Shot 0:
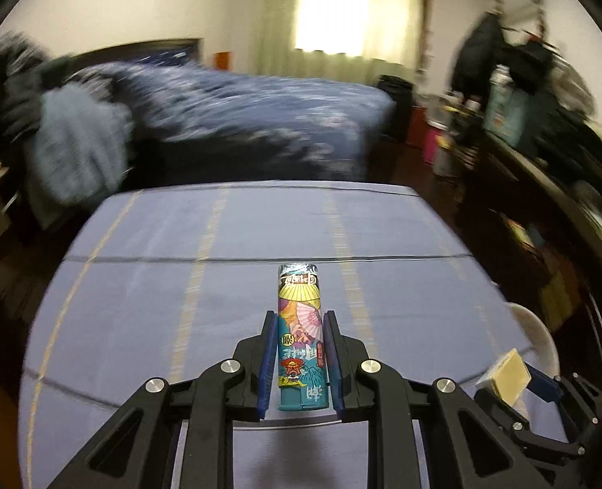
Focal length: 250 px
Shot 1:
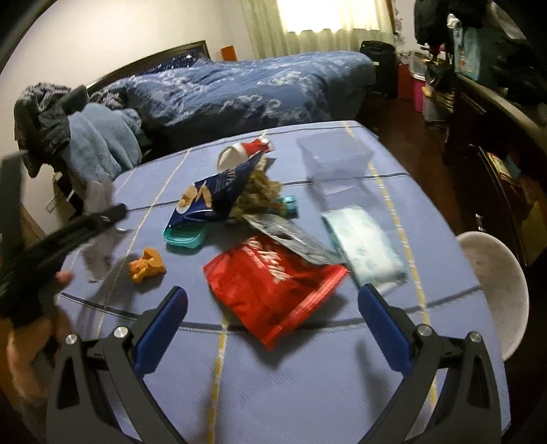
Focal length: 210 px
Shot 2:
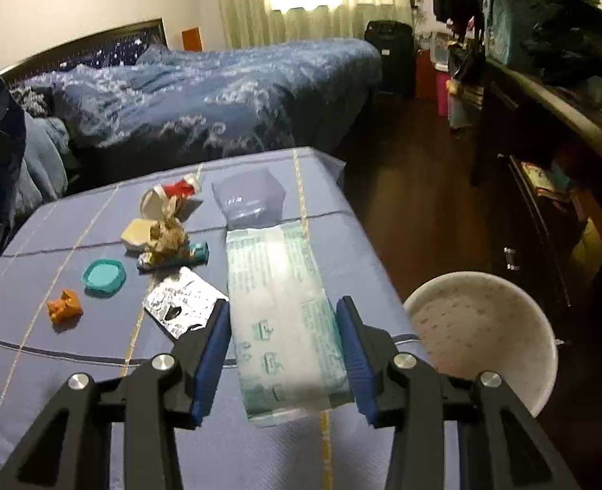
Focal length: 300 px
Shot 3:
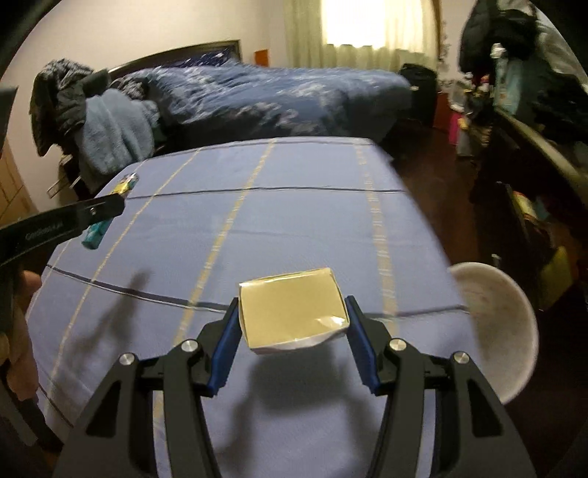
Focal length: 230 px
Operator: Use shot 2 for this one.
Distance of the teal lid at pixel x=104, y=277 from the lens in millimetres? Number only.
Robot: 263
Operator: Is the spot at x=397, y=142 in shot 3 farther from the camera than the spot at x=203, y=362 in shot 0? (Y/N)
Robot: Y
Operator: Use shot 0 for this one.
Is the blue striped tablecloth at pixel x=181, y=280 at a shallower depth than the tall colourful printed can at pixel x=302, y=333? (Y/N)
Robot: N
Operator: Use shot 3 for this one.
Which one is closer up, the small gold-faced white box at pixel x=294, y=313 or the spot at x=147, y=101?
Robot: small gold-faced white box at pixel x=294, y=313
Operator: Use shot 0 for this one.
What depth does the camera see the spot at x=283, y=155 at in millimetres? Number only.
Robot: 494
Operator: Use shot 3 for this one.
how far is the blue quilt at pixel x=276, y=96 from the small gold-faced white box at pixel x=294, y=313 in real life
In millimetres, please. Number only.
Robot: 564
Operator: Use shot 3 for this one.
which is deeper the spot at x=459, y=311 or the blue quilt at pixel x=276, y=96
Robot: blue quilt at pixel x=276, y=96
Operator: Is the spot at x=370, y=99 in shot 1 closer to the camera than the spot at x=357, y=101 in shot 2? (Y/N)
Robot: N
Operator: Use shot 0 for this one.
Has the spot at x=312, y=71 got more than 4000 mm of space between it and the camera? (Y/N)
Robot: N
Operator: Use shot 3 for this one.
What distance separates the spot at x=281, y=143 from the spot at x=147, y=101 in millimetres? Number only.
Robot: 673
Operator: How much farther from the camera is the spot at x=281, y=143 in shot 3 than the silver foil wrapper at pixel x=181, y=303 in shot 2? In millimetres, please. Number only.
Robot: 146
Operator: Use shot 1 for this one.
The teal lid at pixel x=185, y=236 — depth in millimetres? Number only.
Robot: 206
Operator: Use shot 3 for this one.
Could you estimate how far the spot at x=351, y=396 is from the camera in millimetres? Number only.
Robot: 113
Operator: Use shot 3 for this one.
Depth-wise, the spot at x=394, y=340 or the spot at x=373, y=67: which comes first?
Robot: spot at x=394, y=340
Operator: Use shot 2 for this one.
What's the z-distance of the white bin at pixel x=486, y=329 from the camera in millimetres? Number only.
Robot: 371
